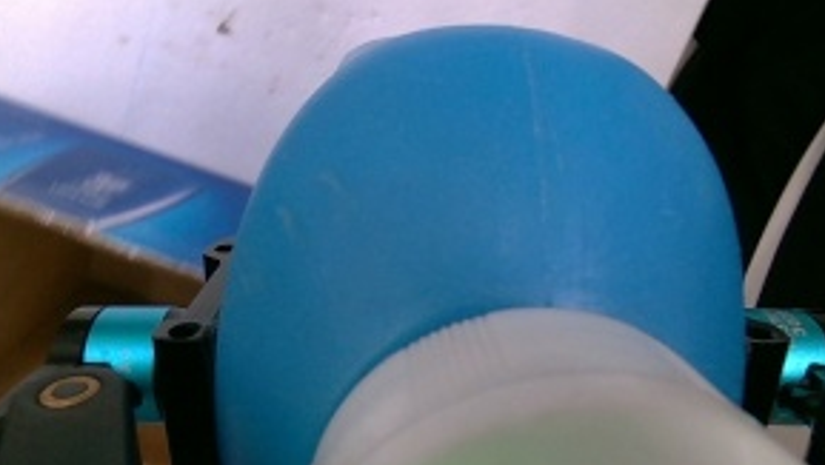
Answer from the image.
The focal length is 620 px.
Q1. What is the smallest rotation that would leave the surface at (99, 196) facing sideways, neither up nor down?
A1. About 0 deg.

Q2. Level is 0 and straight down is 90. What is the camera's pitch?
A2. About 77 deg.

